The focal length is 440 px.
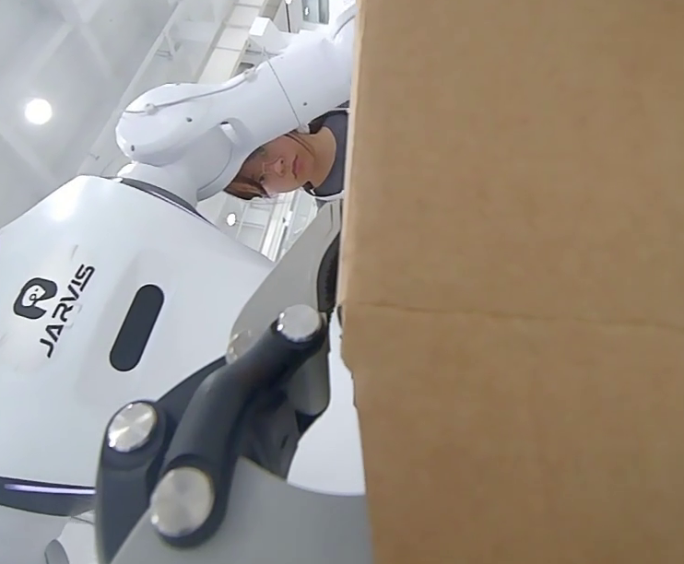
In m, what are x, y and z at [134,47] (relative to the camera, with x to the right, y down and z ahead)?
(-2.571, -2.818, 4.966)

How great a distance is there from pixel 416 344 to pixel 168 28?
21.160 feet

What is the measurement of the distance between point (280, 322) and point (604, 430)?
5.5cm

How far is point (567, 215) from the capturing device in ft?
0.227

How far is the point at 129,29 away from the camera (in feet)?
15.861

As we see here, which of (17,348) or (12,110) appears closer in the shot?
(17,348)

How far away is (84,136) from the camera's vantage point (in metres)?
4.711

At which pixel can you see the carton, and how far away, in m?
[584,304], 0.064 m

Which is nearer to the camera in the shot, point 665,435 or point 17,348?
point 665,435

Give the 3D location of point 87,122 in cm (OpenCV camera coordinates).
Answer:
(-284.5, -174.6, 467.7)

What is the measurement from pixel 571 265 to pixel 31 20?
565.8cm

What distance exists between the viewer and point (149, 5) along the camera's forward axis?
491.7 cm

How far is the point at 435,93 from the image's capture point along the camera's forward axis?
8.0 centimetres

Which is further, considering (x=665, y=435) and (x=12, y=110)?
(x=12, y=110)

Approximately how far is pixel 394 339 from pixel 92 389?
35.7 cm

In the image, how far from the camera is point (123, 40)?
482.1cm

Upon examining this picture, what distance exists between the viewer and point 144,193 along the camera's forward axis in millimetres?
431

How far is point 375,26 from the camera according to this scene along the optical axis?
0.287 ft
